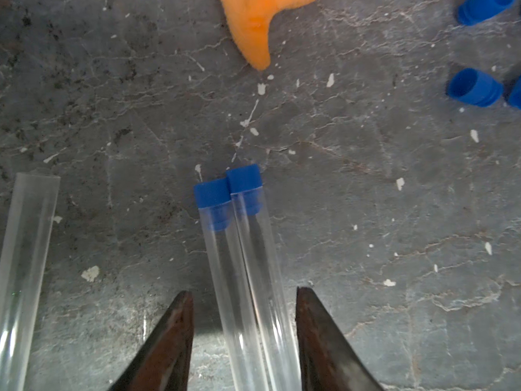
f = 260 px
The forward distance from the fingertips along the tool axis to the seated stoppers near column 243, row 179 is 3.7 cm.
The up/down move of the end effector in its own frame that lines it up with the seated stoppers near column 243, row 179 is 2.9 cm up.
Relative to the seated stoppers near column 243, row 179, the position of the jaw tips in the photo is lower.
